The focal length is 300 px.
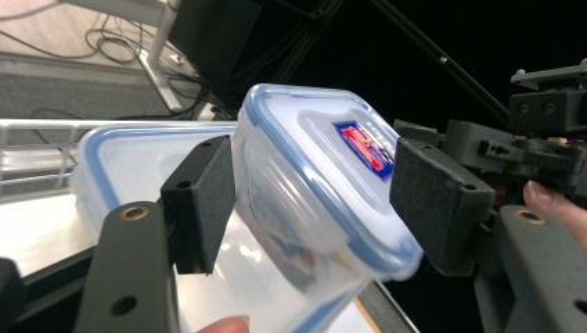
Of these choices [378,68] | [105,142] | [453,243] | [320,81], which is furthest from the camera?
[320,81]

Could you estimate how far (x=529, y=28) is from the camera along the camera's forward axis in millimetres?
886

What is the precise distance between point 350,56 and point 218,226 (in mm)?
1271

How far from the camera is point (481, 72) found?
0.974 m

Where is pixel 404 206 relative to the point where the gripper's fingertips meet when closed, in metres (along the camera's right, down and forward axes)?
(0.034, 0.018, -0.005)

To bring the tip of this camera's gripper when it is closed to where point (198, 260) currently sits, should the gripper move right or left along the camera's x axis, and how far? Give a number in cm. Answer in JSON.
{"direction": "left", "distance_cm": 3.0}

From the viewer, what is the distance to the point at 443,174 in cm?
8.4

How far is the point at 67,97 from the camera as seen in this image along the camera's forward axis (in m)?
1.251

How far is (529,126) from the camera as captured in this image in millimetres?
239

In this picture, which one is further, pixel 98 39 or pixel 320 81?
pixel 98 39

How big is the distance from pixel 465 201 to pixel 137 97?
5.545ft

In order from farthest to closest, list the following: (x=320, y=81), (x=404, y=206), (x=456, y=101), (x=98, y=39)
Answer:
(x=98, y=39) > (x=320, y=81) > (x=456, y=101) > (x=404, y=206)

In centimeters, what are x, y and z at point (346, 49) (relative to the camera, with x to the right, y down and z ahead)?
(22.1, -48.8, 124.7)

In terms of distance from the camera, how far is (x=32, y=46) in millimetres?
1352

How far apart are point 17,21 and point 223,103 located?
99.8 cm

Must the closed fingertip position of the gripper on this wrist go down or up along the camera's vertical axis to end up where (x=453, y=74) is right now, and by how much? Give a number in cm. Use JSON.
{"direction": "up", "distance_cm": 30.8}

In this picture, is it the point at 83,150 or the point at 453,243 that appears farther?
the point at 83,150

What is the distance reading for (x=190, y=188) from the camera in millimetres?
75

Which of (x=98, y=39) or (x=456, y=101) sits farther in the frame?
(x=98, y=39)

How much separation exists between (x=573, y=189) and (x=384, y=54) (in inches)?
42.68

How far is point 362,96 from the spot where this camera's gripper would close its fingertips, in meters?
1.204

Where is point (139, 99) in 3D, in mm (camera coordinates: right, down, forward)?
(-778, -339, 1504)

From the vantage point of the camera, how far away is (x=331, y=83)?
1317mm

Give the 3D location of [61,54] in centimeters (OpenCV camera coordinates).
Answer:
(-111.4, -53.6, 142.9)

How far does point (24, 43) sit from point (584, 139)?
1.880 meters

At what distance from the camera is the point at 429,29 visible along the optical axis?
1.047m

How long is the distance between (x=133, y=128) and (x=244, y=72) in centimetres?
153.7
